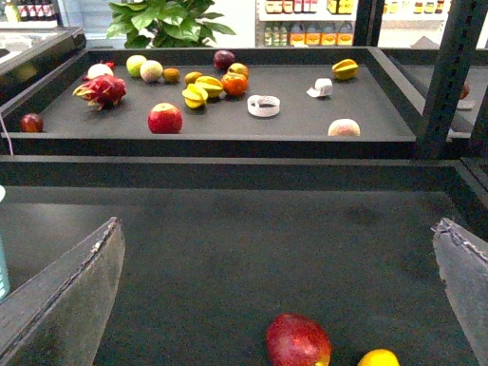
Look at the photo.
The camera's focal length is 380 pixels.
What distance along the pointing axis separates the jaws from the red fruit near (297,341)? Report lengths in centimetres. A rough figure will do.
Along where the gripper points, the separation between its tips and the red fruit near (297,341) is 21 cm.
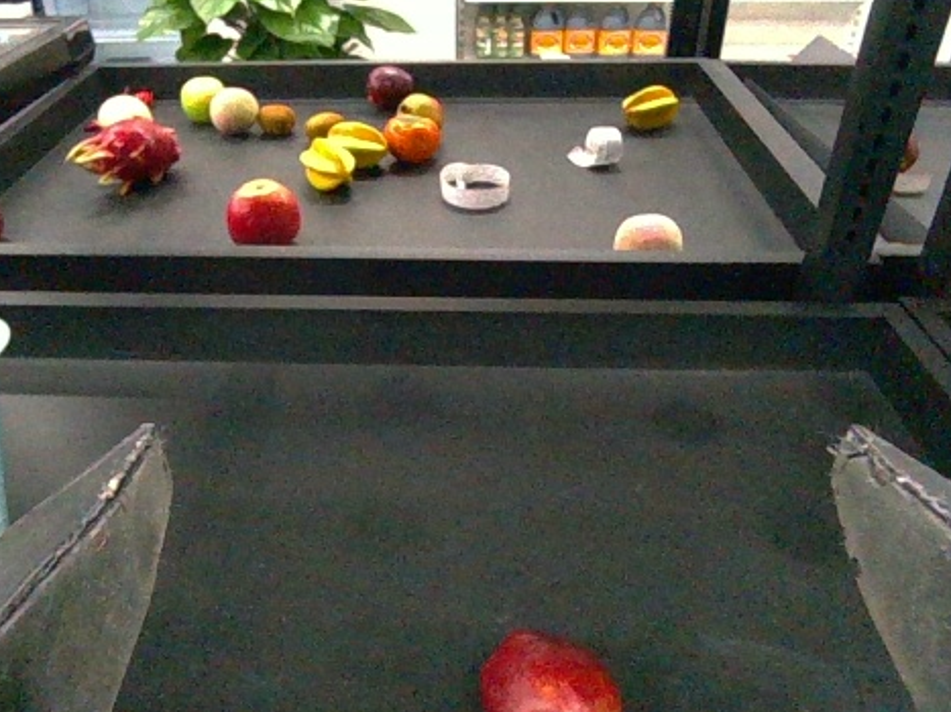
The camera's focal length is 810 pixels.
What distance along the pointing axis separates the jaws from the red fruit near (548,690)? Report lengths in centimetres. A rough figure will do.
Along where the gripper points, the separation between its tips and the red fruit near (548,690) is 21 cm.
